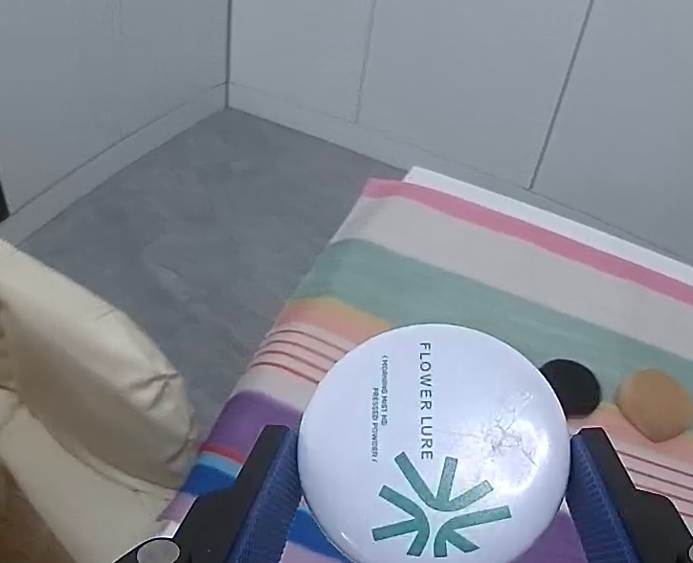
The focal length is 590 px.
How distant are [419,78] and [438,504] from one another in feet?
4.316

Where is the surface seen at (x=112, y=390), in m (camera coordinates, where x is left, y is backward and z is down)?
(0.153, -0.355, 0.068)

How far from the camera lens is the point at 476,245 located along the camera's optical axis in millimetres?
556

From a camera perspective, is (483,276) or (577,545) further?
(483,276)

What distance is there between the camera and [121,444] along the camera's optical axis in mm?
379

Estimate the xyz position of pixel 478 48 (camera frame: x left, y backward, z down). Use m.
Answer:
(-0.276, -1.191, -0.512)

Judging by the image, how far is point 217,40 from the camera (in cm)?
148.9

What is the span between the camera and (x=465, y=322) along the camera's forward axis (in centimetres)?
48.3

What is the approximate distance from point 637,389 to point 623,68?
2.877 ft

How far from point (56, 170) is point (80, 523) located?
103.3cm

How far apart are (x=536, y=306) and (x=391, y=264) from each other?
13.6 cm

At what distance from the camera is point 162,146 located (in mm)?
1473

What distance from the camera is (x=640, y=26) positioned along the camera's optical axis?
97.3 cm

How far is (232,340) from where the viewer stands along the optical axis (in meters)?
1.044

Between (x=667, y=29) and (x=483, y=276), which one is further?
(x=667, y=29)

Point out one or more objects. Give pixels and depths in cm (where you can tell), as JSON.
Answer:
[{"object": "tan puff", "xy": [657, 406], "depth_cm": 41.1}, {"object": "black disc", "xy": [573, 387]}, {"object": "round white powder case", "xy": [435, 449], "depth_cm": 11.3}]

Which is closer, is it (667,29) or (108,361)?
(108,361)

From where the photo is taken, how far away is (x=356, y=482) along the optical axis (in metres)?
0.112
